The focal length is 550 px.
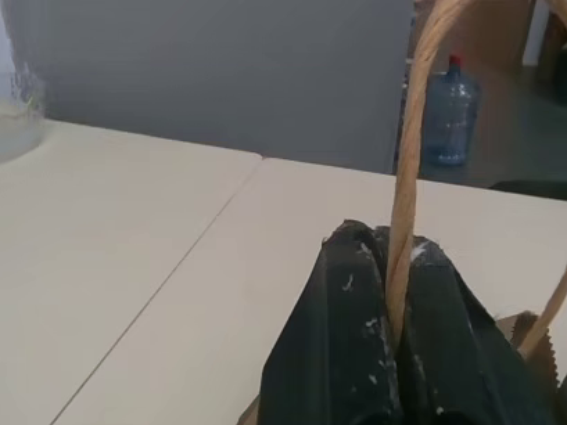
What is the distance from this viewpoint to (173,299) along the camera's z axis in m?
0.417

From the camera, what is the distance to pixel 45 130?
0.685 meters

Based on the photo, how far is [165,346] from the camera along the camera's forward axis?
37.5cm

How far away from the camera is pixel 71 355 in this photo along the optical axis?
370mm

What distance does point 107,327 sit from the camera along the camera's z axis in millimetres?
391

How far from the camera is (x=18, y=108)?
2.184 ft

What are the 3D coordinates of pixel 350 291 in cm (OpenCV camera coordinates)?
(0.9, 1.0, 7.1)

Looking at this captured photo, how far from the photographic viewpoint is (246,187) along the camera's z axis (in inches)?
22.29

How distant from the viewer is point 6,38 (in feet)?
2.502

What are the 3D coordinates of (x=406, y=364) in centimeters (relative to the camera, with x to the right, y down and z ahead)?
(1.4, 1.7, 6.2)

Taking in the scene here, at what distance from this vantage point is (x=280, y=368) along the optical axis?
6.4 centimetres
